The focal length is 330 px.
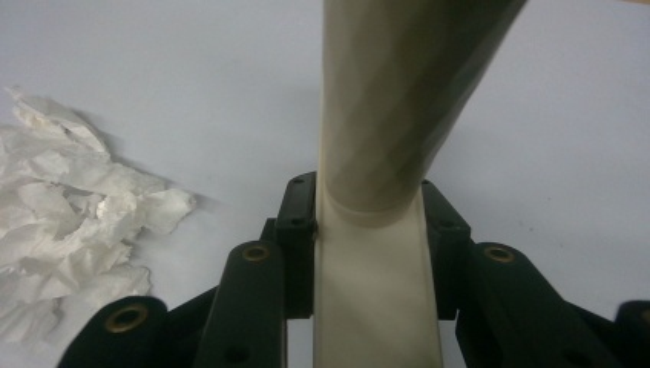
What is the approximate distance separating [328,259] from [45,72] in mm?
269

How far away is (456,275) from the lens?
0.258 ft

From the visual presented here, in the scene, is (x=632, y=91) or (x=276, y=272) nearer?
(x=276, y=272)

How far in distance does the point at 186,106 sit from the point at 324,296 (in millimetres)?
183

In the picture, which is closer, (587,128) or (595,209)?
(595,209)

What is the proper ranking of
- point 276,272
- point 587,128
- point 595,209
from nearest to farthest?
point 276,272 < point 595,209 < point 587,128

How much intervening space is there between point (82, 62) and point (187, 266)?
18.1 cm

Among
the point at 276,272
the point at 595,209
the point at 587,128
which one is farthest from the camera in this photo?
the point at 587,128

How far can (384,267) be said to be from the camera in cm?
7.6

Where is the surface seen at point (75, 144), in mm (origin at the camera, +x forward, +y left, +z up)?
(189, 142, 22)

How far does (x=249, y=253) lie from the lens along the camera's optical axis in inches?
2.95

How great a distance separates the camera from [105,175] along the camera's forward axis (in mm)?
164

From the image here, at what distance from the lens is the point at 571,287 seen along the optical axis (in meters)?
0.155

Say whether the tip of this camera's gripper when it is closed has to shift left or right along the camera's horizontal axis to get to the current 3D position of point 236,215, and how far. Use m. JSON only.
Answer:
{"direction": "left", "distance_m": 0.056}

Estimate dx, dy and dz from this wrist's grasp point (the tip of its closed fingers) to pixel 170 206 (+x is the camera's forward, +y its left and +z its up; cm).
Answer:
(6.6, 9.1, -0.6)

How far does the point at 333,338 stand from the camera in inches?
2.70

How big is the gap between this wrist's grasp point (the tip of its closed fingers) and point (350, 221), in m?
0.030

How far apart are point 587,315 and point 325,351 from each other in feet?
0.169

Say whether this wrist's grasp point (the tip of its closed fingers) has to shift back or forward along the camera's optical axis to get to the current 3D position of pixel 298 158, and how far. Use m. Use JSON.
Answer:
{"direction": "forward", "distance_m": 0.081}

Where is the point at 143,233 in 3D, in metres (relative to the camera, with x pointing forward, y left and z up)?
(0.174, 0.095, -0.026)

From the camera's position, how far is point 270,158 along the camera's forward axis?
194mm

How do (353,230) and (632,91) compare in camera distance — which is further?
(632,91)

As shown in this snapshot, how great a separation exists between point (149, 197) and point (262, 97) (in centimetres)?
9.2

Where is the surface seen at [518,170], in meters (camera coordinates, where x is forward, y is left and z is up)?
(0.184, -0.108, 0.007)

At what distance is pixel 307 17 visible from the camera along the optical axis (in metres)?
0.252

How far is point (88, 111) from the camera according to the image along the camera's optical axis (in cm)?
21.6

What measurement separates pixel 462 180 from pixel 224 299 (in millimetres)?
156
